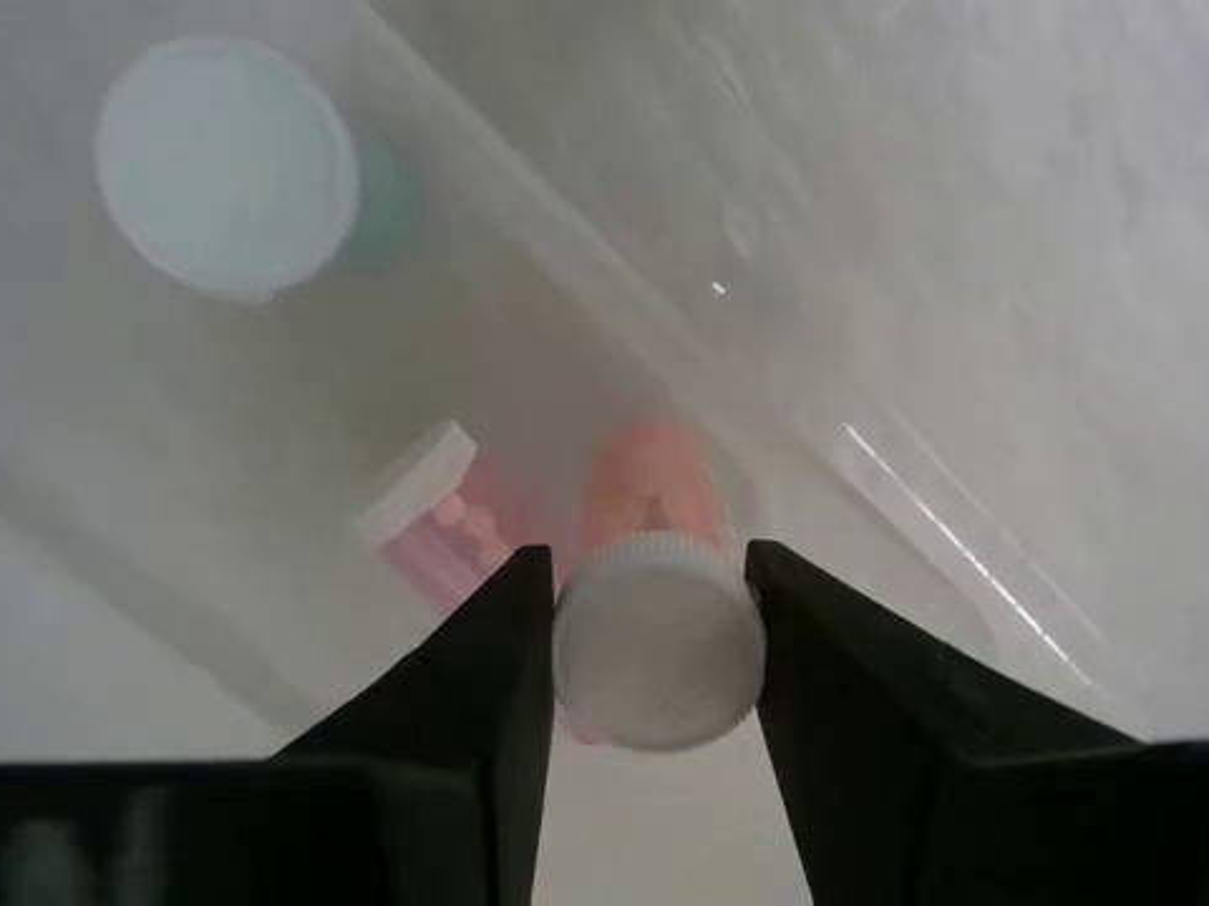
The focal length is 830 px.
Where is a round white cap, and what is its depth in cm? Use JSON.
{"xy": [227, 162], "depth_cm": 9.0}
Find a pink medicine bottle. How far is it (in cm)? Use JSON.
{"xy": [656, 640], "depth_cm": 9.6}
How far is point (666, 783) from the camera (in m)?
0.180
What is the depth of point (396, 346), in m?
0.158
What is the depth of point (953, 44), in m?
0.148
